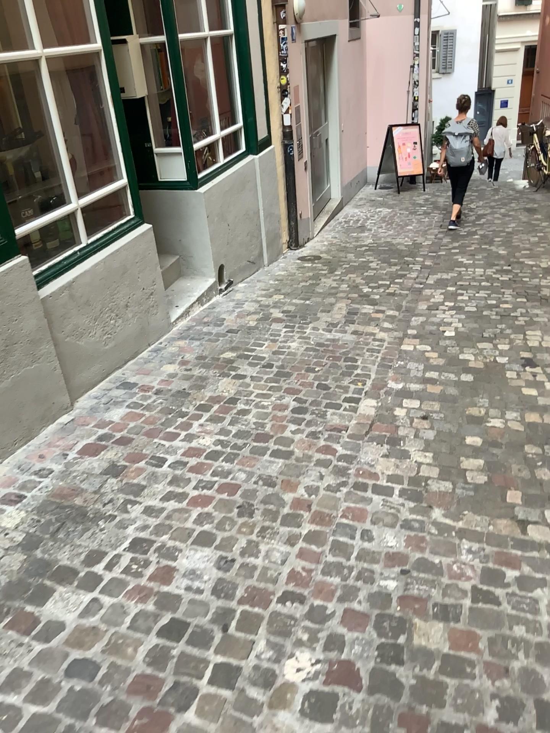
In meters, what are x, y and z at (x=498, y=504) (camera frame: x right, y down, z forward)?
(0.87, 0.57, 2.37)

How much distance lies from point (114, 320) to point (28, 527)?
1.55m

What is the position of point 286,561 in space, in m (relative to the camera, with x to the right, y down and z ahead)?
(0.04, 0.71, 2.13)

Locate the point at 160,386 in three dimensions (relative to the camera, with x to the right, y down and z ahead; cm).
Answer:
(-64, 16, 344)

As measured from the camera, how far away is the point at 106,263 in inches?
137

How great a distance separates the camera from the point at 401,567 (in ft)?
6.81

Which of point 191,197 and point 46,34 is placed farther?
point 191,197

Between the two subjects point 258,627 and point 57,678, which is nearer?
point 57,678

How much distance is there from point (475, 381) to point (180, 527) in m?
1.91

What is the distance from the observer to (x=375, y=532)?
225 centimetres

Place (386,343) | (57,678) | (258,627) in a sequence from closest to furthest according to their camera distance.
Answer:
(57,678) → (258,627) → (386,343)

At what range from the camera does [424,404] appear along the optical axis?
3.18 metres

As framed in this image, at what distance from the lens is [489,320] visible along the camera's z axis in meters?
4.28

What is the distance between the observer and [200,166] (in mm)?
4895

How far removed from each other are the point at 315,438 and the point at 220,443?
1.47 ft

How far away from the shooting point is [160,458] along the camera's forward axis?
275cm

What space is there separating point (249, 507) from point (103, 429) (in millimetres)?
967

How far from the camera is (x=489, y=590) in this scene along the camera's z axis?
1954mm

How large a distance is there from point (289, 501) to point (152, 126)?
3.29 metres

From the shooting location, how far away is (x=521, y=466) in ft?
8.56

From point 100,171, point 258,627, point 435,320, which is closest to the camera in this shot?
point 258,627

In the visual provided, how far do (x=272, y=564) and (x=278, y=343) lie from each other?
2.05 meters
